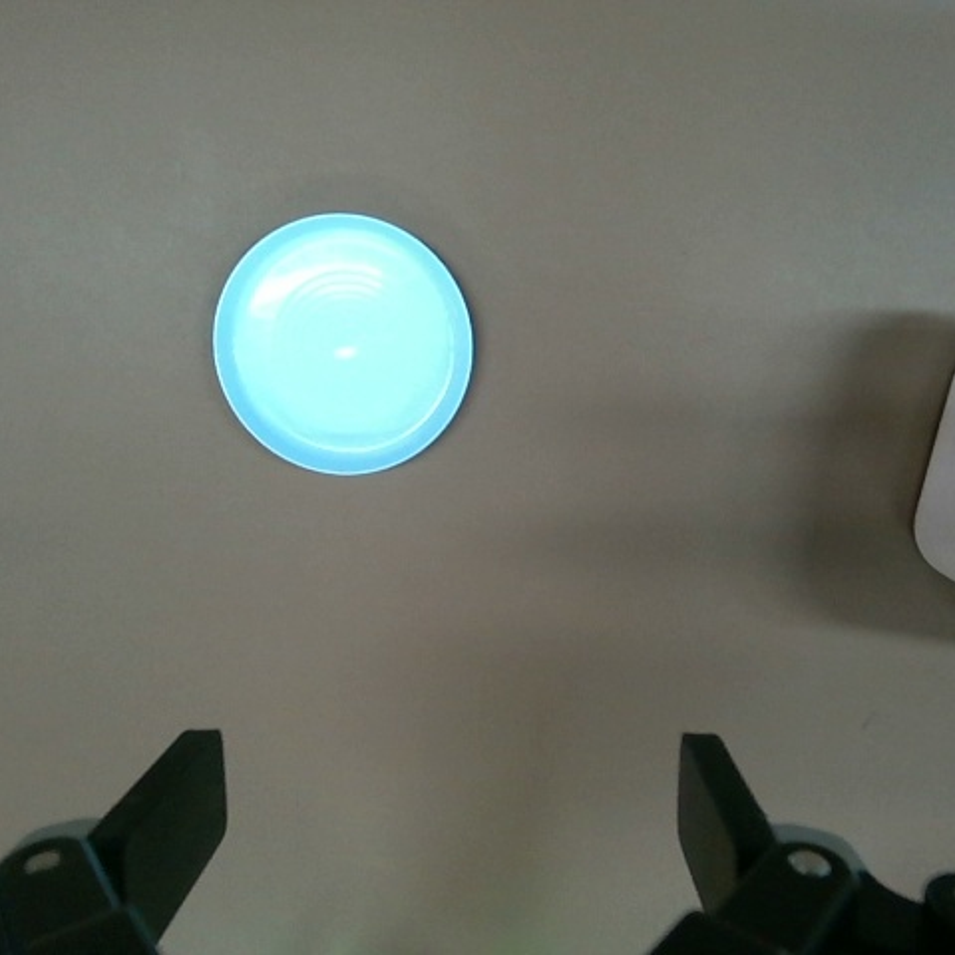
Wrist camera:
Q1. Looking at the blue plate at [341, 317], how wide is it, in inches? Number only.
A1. 7.3

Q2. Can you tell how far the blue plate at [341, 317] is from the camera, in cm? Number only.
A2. 56.1

